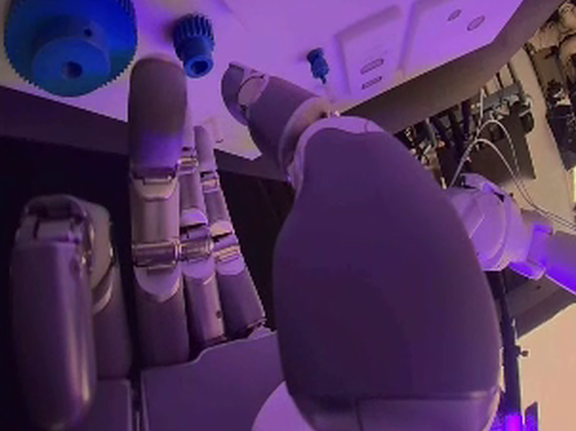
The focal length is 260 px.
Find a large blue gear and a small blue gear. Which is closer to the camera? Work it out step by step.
Large blue gear: pixel (71, 23), depth ~ 7.6 cm
Small blue gear: pixel (193, 37), depth ~ 12.2 cm
Depths: 7.6 < 12.2
Closer: large blue gear
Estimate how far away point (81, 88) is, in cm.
10.0
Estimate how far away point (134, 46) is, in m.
0.105
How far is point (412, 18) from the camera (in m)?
0.176
